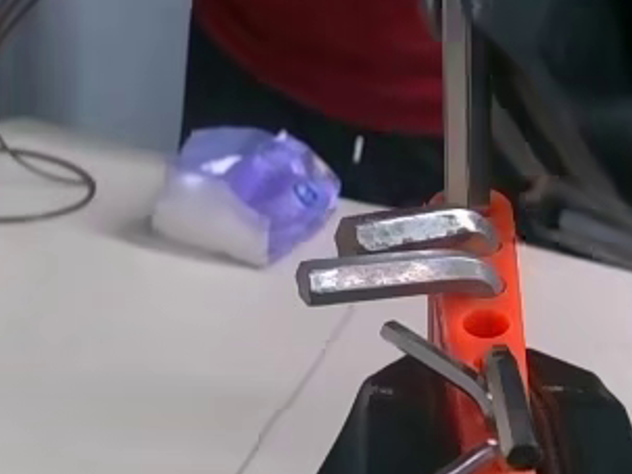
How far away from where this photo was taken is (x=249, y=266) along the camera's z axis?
0.561m

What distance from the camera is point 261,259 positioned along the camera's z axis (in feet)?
1.831

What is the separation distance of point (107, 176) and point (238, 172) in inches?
6.41

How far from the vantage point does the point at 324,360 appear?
464mm

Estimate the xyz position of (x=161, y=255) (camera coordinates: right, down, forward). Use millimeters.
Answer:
(-101, 14, 559)

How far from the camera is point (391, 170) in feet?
2.606

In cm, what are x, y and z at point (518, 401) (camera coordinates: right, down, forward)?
(1.8, 1.5, 7.1)

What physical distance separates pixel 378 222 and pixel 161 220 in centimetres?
50.6

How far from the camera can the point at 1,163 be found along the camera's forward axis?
674 millimetres

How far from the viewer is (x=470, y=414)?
0.074 meters

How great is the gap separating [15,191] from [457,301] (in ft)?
1.945

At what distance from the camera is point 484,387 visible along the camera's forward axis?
7.4 centimetres

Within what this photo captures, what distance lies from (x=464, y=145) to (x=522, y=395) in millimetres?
29

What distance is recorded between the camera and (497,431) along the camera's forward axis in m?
0.069

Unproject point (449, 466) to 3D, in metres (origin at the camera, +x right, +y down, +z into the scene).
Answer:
(0.011, 0.020, 0.069)

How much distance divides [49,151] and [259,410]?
1.313 feet

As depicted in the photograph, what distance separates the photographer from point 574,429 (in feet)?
0.240
